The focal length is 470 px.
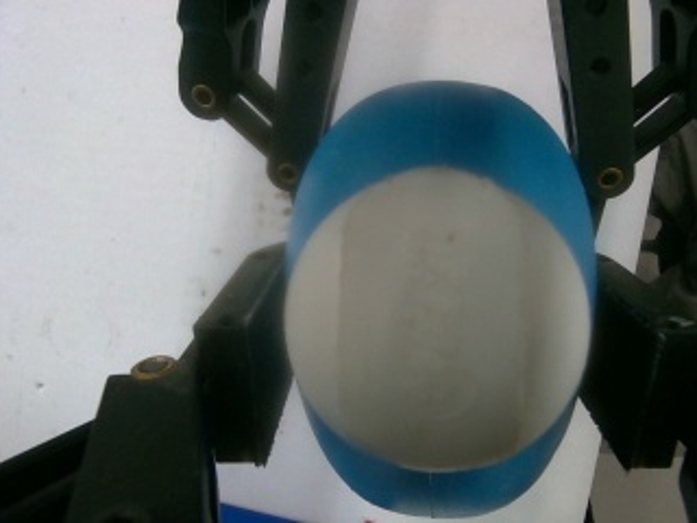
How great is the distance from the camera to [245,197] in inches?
13.48

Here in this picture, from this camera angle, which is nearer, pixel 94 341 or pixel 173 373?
pixel 173 373

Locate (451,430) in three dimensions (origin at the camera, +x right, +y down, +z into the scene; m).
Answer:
(0.014, 0.022, 0.061)

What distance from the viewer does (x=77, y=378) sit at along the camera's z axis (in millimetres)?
369

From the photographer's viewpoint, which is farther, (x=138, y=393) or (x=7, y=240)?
(x=7, y=240)

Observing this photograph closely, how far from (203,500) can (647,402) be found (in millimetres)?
64

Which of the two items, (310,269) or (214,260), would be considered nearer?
(310,269)

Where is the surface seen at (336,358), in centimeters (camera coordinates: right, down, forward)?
(-0.1, 1.3, 6.2)

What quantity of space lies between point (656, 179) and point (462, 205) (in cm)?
49.8

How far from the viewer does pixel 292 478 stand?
1.136ft

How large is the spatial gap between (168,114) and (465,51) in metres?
0.213

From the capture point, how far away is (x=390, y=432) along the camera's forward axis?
0.062 metres

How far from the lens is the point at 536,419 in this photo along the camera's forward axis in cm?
6.0

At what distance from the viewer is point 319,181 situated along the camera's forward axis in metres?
0.075

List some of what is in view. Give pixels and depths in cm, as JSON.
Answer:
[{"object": "cap", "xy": [438, 327], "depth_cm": 5.9}]

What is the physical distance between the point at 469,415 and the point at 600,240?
0.291 m

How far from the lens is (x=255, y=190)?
0.341 m

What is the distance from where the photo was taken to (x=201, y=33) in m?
0.080
